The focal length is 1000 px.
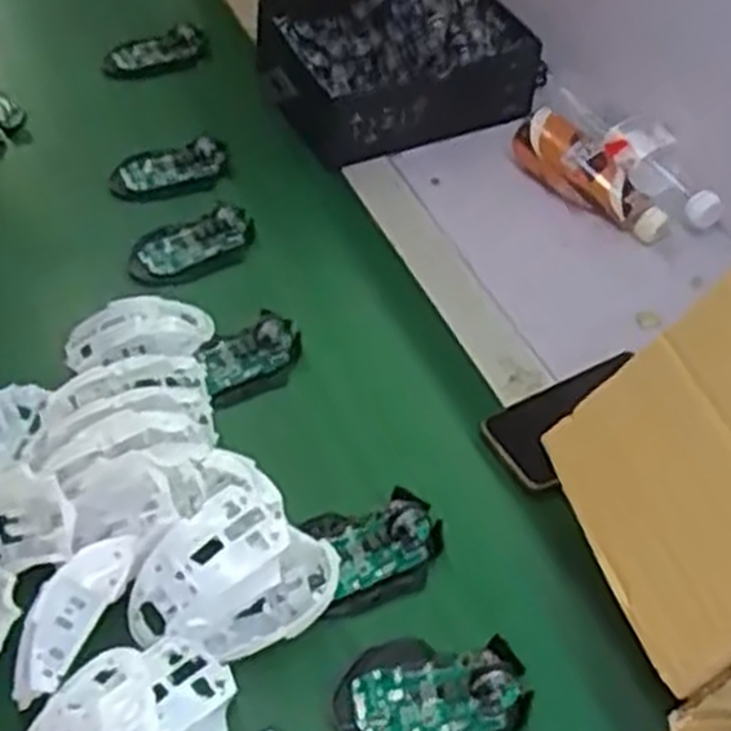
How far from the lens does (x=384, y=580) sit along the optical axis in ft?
2.189

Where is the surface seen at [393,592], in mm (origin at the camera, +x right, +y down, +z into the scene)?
(18, 148, 665)

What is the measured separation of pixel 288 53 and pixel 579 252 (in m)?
0.350

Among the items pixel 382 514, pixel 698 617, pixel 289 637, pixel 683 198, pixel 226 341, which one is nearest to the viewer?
pixel 698 617

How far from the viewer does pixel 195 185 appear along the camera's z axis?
3.107ft

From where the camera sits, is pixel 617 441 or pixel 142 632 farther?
pixel 142 632

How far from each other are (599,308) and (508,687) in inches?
15.49

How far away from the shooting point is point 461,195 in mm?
945

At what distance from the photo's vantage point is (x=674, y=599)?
0.496 metres

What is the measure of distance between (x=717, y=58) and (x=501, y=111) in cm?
20.6

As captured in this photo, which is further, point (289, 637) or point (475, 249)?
point (475, 249)

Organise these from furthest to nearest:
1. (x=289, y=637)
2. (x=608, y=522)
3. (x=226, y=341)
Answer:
1. (x=226, y=341)
2. (x=289, y=637)
3. (x=608, y=522)

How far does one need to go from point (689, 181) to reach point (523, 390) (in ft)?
1.102

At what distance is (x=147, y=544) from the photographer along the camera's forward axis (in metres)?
0.622

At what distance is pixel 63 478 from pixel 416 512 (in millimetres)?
232

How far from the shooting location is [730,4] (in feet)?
2.873

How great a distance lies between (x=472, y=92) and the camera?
96.7cm

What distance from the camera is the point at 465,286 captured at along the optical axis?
0.828 metres

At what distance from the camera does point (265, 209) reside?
0.912m

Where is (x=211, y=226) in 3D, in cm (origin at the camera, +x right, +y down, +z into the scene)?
(-13.7, -12.4, 89.1)

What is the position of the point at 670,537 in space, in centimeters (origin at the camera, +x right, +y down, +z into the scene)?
(15.7, 8.8, 52.0)

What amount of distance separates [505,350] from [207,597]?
0.312m

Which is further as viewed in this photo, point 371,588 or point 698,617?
point 371,588
